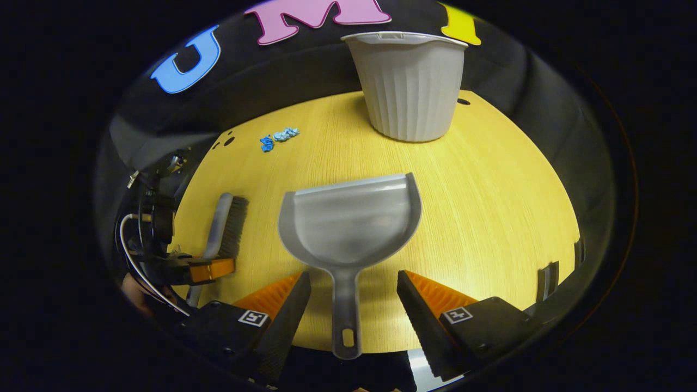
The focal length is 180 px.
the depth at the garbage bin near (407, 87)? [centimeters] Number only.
19.7

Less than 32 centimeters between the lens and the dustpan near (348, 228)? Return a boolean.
True

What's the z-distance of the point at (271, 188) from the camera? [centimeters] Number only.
30.8

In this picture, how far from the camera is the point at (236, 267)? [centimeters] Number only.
22.9

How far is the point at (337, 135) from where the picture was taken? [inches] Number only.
14.1

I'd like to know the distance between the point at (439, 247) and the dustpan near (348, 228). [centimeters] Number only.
12.6

